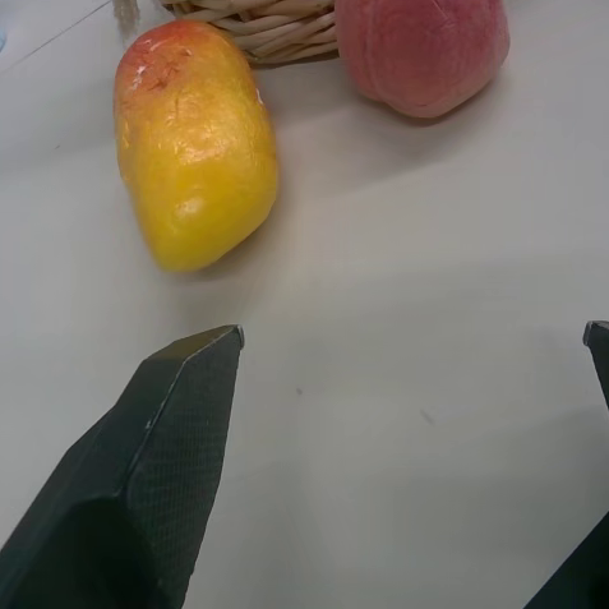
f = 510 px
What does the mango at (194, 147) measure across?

About 5cm

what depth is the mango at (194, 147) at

About 15cm

